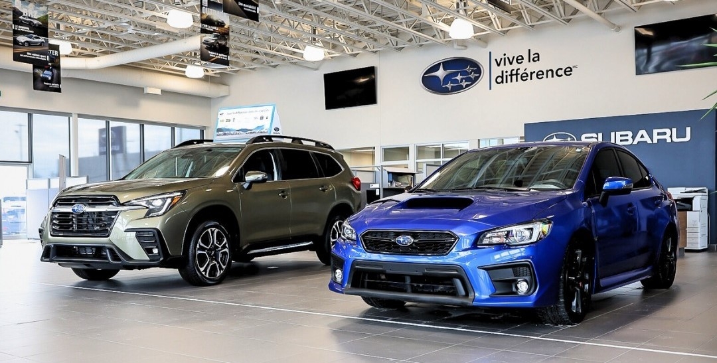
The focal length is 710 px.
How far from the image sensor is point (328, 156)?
9906mm

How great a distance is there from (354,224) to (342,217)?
4.40 metres

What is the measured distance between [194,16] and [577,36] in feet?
35.5

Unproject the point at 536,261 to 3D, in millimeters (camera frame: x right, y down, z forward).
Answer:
(1191, 532, 4770)

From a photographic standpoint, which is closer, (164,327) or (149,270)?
(164,327)

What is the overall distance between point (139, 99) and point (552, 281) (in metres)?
24.2

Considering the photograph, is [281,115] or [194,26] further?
[281,115]

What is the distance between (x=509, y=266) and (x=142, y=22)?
16995mm

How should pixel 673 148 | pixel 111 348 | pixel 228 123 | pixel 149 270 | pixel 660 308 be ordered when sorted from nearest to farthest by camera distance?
1. pixel 111 348
2. pixel 660 308
3. pixel 149 270
4. pixel 673 148
5. pixel 228 123

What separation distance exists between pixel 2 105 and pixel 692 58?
66.5 ft

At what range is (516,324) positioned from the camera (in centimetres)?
535

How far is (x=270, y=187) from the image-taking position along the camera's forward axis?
8625 mm

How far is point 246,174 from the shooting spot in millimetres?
8102

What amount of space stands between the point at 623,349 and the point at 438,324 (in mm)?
1402

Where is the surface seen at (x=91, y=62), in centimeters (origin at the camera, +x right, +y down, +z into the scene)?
(-848, -380, 2270)

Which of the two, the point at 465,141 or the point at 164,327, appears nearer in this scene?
the point at 164,327

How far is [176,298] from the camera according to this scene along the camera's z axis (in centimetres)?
699

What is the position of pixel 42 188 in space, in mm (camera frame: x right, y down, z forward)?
(-9517, 200, 21469)

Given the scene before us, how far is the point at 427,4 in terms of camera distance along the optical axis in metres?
18.1

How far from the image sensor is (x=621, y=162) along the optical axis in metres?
6.54

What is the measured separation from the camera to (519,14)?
70.6 feet

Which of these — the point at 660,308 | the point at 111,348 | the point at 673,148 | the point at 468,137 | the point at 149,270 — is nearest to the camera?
the point at 111,348

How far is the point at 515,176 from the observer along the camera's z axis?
19.0ft
